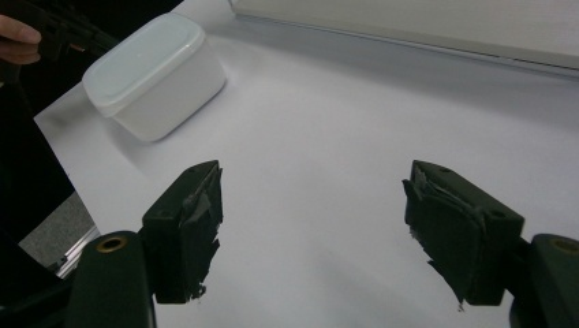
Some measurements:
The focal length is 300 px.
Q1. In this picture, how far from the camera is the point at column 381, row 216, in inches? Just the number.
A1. 7.3

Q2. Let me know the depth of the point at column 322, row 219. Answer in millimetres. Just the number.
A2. 197

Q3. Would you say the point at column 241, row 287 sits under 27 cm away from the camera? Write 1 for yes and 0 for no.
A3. 1

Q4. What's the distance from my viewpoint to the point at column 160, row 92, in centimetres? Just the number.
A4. 27.7

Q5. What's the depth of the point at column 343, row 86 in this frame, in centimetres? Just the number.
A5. 26.2

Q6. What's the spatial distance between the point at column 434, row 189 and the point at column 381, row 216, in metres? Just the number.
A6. 0.104

